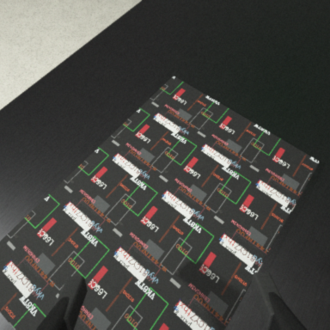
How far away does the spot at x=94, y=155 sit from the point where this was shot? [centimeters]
20.2 centimeters
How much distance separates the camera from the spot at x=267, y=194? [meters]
0.182 meters
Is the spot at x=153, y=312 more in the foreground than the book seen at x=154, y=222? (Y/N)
Y
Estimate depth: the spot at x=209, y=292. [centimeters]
15.5 centimeters
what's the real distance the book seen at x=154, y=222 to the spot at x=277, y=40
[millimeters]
265 millimeters
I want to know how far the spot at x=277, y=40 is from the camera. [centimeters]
27.4 centimeters
